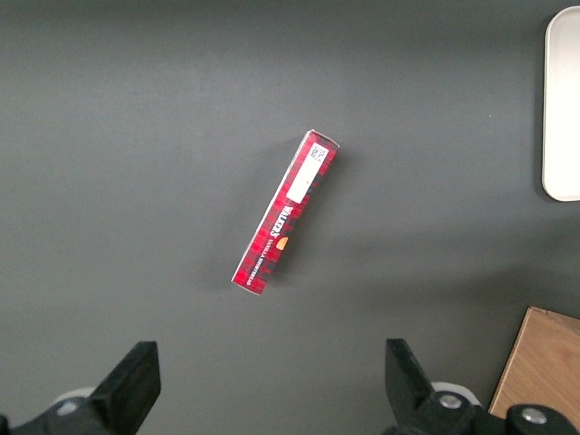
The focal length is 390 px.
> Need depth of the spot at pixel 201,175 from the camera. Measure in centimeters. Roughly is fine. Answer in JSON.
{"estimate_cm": 56}
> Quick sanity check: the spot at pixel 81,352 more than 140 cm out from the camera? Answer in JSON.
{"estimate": false}
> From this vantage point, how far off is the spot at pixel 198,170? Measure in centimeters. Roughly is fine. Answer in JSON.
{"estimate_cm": 55}
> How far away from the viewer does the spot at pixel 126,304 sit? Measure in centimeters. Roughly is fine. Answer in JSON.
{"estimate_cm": 58}
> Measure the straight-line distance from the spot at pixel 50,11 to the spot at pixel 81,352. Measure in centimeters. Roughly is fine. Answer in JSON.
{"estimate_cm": 49}
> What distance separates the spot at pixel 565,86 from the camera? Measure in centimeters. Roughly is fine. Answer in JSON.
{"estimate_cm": 53}
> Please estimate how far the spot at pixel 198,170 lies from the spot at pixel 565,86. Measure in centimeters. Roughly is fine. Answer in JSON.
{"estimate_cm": 53}
